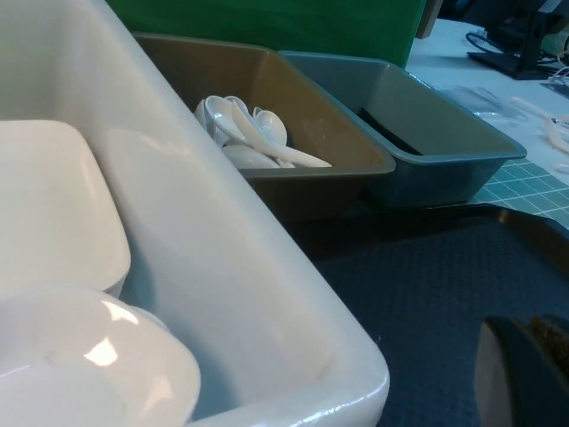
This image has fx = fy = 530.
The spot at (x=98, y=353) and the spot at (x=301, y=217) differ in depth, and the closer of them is the spot at (x=98, y=353).
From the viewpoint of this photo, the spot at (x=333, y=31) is eighty centimetres away.
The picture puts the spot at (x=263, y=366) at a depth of twenty-seven centimetres.
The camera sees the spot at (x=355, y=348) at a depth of twenty-three centimetres.
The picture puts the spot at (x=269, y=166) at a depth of fifty-seven centimetres.
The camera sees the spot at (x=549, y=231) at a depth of sixty-three centimetres.
